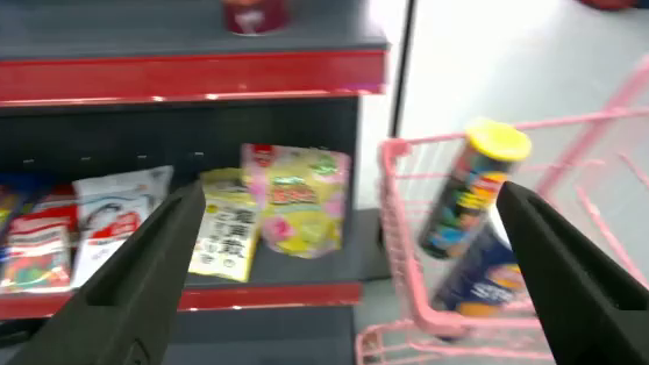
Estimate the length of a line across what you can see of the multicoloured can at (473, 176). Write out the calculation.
Physical span ≈ 21.2 cm
Endpoints: (424, 250), (508, 125)
Span in the image = sqrt((508 - 424)^2 + (250 - 125)^2) = 151 px
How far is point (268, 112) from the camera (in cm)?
75.1
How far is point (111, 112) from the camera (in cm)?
73.8
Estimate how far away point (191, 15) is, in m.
0.42
